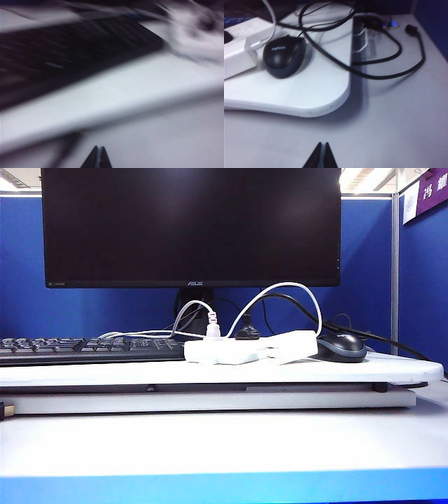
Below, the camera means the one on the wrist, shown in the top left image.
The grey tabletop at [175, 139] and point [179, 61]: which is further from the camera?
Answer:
Point [179, 61]
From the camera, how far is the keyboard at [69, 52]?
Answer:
Roughly 9 inches
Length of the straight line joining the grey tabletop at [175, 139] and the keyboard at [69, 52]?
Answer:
Roughly 8 inches
